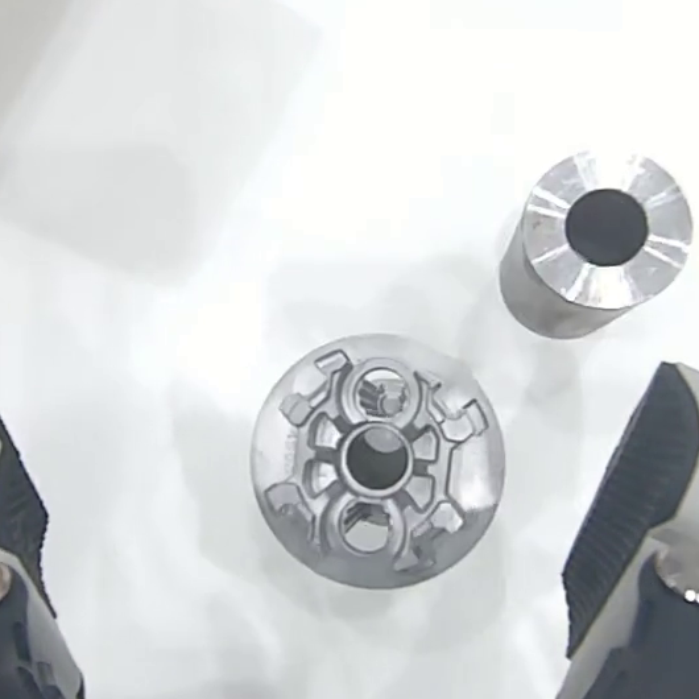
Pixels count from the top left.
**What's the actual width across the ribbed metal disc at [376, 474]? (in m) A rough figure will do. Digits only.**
0.06

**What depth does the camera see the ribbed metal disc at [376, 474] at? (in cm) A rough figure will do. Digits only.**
14

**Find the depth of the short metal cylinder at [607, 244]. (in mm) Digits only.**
144

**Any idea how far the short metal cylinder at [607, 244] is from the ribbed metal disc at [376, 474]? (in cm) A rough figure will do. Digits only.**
7

